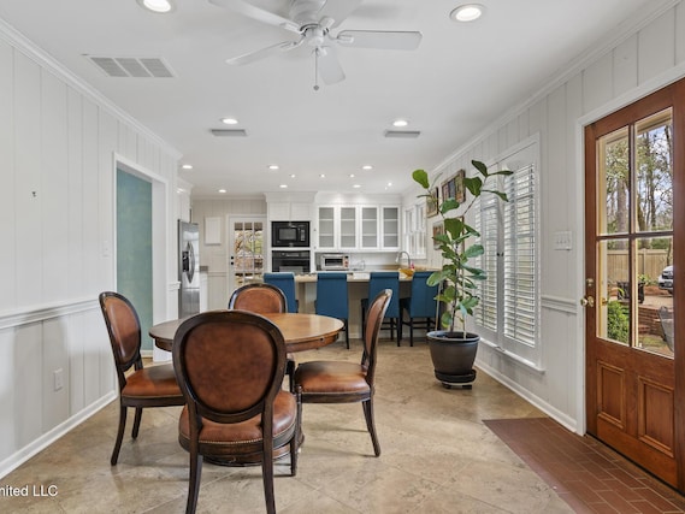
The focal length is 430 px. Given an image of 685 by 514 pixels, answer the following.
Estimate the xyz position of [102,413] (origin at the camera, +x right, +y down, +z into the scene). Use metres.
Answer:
(-1.78, 1.16, 3.21)

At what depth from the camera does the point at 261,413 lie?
1773 mm

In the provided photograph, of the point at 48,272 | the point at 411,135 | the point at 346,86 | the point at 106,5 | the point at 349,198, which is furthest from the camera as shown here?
the point at 349,198

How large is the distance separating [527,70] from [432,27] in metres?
0.96

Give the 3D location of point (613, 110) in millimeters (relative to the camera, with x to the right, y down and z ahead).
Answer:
(1536, -833, 2483)

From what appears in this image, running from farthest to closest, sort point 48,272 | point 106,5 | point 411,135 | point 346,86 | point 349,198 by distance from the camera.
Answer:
1. point 349,198
2. point 411,135
3. point 346,86
4. point 48,272
5. point 106,5

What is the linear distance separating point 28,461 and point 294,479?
1542mm

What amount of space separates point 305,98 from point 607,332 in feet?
8.71

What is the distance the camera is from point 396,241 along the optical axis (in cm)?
872

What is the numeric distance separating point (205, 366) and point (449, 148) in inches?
165

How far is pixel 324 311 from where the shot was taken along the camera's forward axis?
5267 mm

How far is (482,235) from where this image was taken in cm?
442

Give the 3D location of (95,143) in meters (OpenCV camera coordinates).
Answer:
(-1.90, -0.87, 3.31)

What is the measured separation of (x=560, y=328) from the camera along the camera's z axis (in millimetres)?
3057

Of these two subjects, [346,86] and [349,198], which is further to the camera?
[349,198]

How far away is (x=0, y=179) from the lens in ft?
7.58

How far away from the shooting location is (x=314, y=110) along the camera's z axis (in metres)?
3.70

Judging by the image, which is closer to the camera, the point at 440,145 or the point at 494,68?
the point at 494,68

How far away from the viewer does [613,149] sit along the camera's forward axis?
8.35 feet

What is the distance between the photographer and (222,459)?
1839 mm

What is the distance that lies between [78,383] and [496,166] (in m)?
3.87

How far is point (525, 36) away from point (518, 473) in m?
2.41

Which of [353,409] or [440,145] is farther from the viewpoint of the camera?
[440,145]
